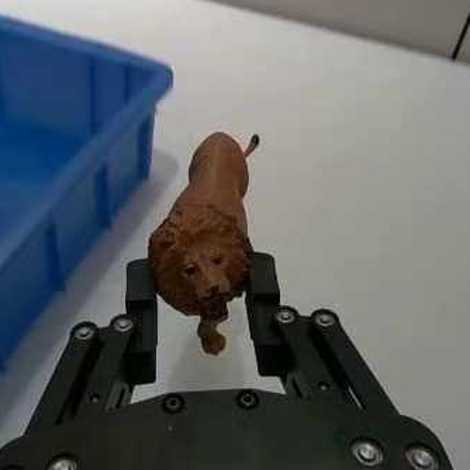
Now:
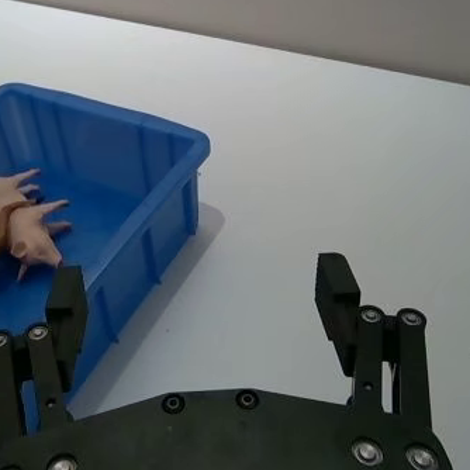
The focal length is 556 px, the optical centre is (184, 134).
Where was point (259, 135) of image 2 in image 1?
[210, 85]
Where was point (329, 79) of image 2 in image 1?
[279, 36]
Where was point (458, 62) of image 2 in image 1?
[404, 27]
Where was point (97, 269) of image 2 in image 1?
[50, 199]
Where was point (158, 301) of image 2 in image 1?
[107, 249]
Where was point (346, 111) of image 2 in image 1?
[298, 68]
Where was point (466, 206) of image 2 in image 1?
[420, 161]
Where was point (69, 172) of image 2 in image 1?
[1, 111]
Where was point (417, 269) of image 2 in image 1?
[377, 220]
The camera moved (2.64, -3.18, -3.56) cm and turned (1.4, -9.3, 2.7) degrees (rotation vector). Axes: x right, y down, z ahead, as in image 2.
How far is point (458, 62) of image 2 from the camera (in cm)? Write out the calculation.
Match in image 1: (404, 27)
Lens distortion: small
Corrected for the turn = (404, 27) rotated by (-1.4, 9.3, -2.7) degrees = (510, 20)
Disparity in x = 510 - 458 = 52 px
Pixels from centre = 510 - 184 = 326 px
Depth = (focal length * move right - pixels from centre * move ahead) / disparity = (556 * 2.64 - 326 * (-3.56)) / 52 = (1467.84 - (-1160.56)) / 52 = 2628.4 / 52 = 50.5 cm
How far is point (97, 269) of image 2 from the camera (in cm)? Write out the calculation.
Match in image 1: (50, 199)
Lens distortion: small
Corrected for the turn = (50, 199) rotated by (-1.4, 9.3, -2.7) degrees = (146, 215)
Disparity in y = 215 - 269 = -54 px
Pixels from centre = 215 - 134 = 81 px
Depth = (focal length * move down - pixels from centre * move ahead) / disparity = (556 * (-3.18) - 81 * (-3.56)) / (-54) = (-1768.08 - (-288.36)) / (-54) = -1479.72 / (-54) = 27.4 cm
